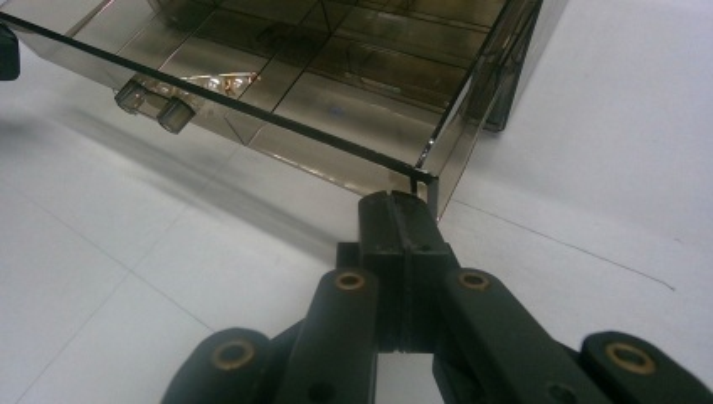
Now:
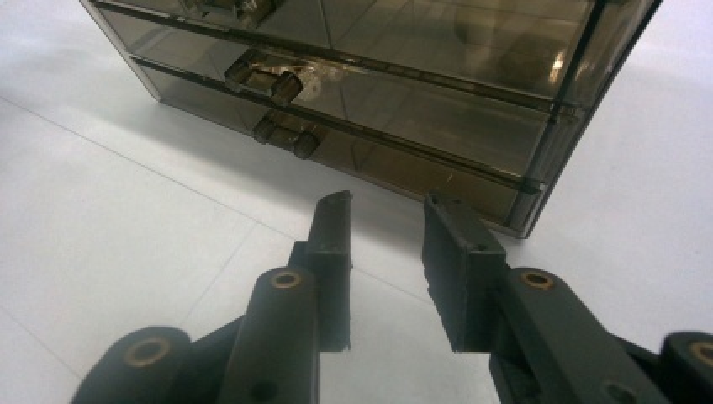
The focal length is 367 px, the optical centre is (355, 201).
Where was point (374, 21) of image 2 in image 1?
out of view
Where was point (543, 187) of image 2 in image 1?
[517, 65]
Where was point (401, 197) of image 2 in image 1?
[392, 101]
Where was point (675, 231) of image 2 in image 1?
[637, 125]
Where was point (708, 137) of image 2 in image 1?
[676, 49]
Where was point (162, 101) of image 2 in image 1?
[170, 27]
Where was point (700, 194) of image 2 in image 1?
[663, 95]
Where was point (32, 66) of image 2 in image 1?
out of view
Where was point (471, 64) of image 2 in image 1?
out of view
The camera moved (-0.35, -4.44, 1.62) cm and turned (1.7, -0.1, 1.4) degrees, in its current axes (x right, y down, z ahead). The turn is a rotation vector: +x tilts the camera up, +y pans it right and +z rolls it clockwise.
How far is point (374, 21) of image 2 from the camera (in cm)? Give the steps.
Match in image 1: out of view, so can't triangulate
Depth ≈ 10.7 cm
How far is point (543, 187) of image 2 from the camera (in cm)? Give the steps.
Match in image 1: (517, 65)
Lens distortion: small
Corrected for the turn = (517, 65) rotated by (-1.7, 0.1, -1.4) degrees = (513, 73)
Disparity in y = 73 − 187 = -114 px
Pixels from centre = 73 − 201 = -128 px
Depth = (focal length × move down − pixels from centre × move ahead) / disparity = (367 × (-4.44) − (-128) × 1.62) / (-114) = (-1629.48 − (-207.36)) / (-114) = -1422.12 / (-114) = 12.5 cm
